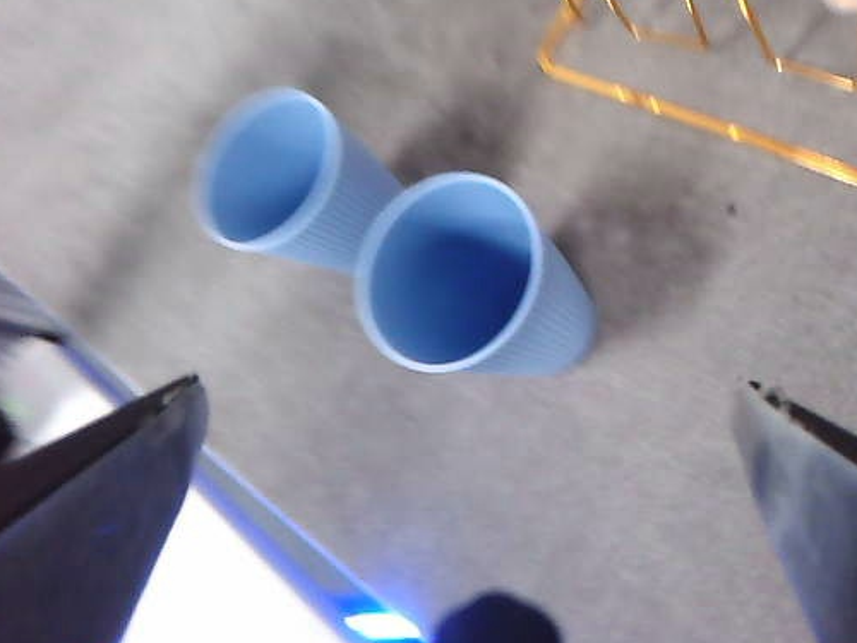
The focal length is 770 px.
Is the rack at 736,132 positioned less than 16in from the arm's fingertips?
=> Yes
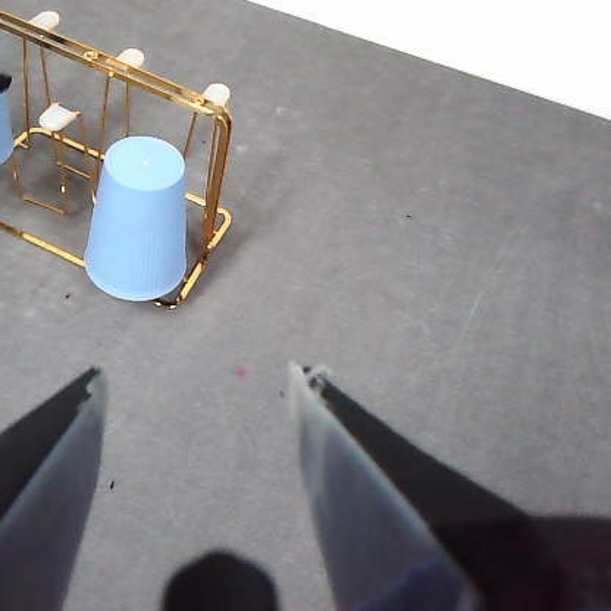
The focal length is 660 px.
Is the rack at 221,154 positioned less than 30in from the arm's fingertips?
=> Yes
